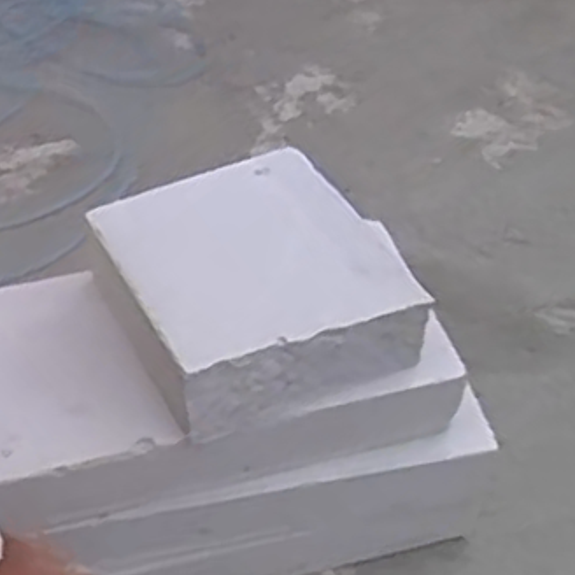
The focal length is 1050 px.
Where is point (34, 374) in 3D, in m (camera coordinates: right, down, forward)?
(-0.200, 0.069, 0.821)

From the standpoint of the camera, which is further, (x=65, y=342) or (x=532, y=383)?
(x=532, y=383)

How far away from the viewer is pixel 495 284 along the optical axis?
1.28m

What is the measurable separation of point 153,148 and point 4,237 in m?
0.25

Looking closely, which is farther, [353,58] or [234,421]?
[353,58]

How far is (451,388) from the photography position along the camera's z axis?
2.878 ft

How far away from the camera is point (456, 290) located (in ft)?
4.16

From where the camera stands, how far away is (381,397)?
85.8 centimetres

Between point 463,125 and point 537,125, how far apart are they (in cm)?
10.2

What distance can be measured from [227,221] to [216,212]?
13 mm

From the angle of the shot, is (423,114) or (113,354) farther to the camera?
(423,114)

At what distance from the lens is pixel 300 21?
173.0 cm

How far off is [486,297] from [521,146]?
0.29 m

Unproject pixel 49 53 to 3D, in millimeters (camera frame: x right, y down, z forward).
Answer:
(-359, -354, 1572)

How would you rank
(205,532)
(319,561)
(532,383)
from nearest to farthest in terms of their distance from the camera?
(205,532), (319,561), (532,383)

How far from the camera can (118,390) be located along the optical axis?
821mm

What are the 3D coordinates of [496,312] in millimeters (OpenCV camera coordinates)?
(248, 30, 1248)

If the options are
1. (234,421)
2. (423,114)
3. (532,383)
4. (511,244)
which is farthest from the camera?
(423,114)

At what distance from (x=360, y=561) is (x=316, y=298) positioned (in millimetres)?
313

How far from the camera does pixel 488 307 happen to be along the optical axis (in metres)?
1.25

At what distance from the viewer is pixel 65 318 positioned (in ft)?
2.82

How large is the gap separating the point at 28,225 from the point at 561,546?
0.72m

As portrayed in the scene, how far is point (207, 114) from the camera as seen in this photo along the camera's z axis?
1.49 m
